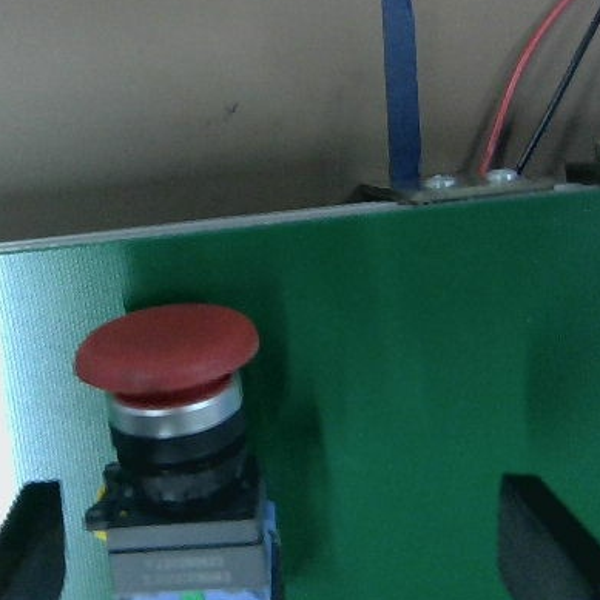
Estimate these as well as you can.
how big is the red button at 167,355 lengthwise
Answer in meters. Leave out the unit. 0.039
